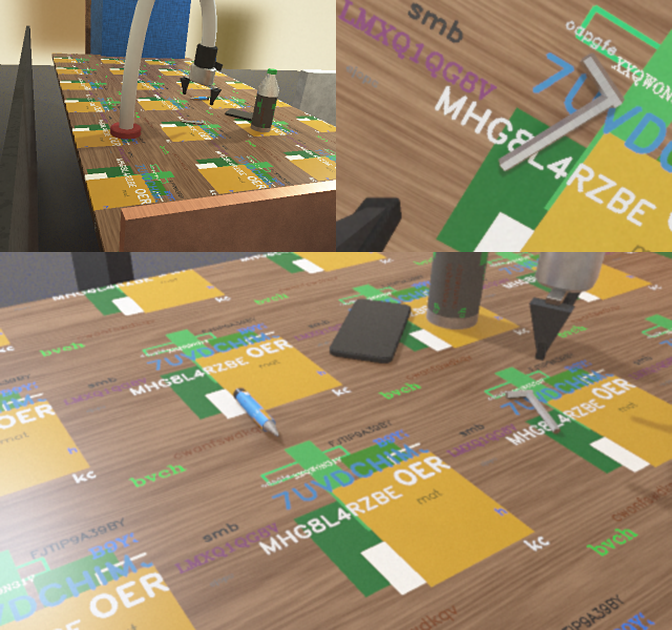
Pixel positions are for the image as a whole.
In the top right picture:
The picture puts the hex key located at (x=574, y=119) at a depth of 0.18 m.
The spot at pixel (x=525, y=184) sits 0.20 m from the camera.
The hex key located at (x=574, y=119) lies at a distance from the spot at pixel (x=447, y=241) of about 0.11 m.
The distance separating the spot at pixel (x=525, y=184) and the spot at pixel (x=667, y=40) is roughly 0.11 m.
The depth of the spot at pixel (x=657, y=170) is 0.19 m.
